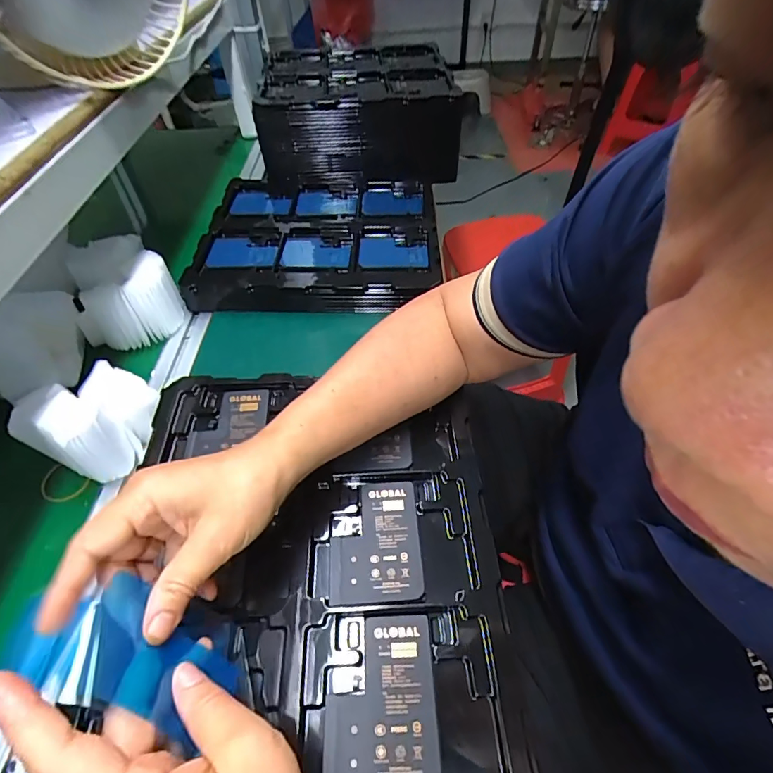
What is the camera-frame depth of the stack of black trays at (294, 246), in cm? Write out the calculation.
Edge pixels: (181, 277), (441, 280)
Real span across the line of sight ≈ 36.7 cm
Apparent span = √((441 - 181)² + (280 - 277)²) = 260 px
Focal length ≈ 440 px
Depth = focal length · real span / apparent span = 440 · 36.7 / 260 = 62.1 cm
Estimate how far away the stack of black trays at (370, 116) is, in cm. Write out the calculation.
Edge pixels: (252, 112), (463, 112)
Real span across the line of sight ≈ 35.1 cm
Apparent span = 463 - 252 = 211 px
Depth = focal length · real span / apparent span = 440 · 35.1 / 211 = 73.2 cm
